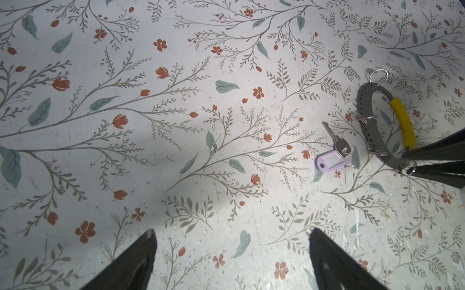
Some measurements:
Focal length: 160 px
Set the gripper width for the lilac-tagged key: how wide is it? Approximately 2.4 centimeters
